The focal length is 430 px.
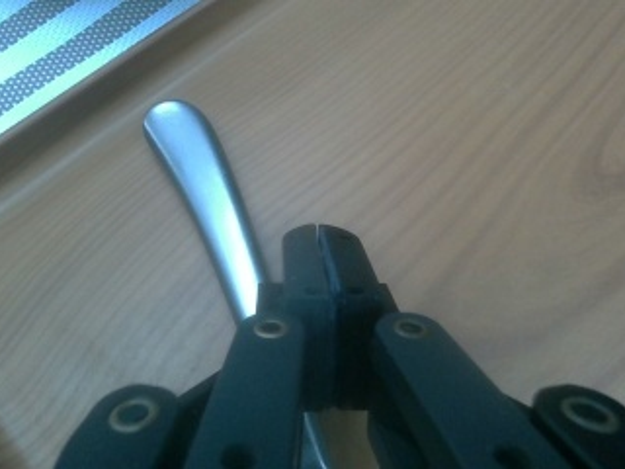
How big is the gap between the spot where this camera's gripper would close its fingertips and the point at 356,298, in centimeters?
3.9

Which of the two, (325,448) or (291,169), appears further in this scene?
(291,169)

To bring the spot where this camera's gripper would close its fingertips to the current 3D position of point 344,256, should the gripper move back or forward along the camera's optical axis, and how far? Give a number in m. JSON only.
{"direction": "back", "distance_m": 0.027}

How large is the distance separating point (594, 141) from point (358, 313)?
0.363ft

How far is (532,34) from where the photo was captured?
0.152m

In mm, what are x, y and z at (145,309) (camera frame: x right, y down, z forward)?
(-44, 20, 108)

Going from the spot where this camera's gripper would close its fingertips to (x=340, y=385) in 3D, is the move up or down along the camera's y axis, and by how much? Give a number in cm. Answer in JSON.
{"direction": "down", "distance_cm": 2.0}

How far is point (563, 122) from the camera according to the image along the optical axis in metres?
0.141

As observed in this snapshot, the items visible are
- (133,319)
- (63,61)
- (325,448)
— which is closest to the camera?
(325,448)

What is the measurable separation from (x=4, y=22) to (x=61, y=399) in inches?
5.09

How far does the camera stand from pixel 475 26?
0.151 metres

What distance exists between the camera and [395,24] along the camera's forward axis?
148mm

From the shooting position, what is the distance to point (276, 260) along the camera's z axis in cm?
9.9

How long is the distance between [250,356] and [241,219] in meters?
0.050

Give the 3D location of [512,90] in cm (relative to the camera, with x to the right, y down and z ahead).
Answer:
(6.5, -4.7, 14.3)

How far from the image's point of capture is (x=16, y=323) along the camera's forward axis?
0.337 ft

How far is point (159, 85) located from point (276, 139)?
1.63 inches

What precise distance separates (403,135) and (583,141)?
0.186ft

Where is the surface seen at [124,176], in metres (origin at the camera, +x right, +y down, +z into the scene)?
(-0.055, -0.017, 0.119)

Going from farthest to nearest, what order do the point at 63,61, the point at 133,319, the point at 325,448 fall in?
the point at 63,61, the point at 133,319, the point at 325,448

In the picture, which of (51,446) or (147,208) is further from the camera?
(147,208)

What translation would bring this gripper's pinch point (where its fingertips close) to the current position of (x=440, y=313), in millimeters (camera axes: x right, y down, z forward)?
(34, 14, 2)

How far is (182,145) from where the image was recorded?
0.119 m

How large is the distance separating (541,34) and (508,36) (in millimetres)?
12

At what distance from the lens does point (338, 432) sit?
88 millimetres

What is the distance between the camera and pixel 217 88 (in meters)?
0.132
